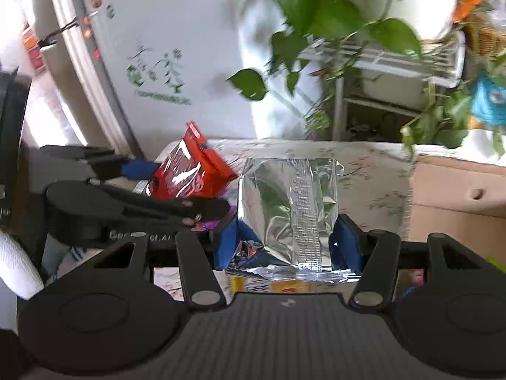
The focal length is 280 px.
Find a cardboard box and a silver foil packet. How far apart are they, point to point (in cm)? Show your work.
Cardboard box: at (489, 207), depth ≈ 28.2 cm
Silver foil packet: at (288, 199), depth ≈ 13.1 cm
Offset across the image ≈ 26.7 cm
Depth offset = 28.2 − 13.1 = 15.1 cm
Distance = √(offset across the image² + depth offset²) = √(26.7² + 15.1²) = 30.7 cm
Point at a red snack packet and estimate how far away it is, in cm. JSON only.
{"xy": [194, 170], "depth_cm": 19.2}
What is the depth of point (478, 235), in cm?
27.4
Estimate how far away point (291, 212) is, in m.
0.126
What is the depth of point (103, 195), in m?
0.126
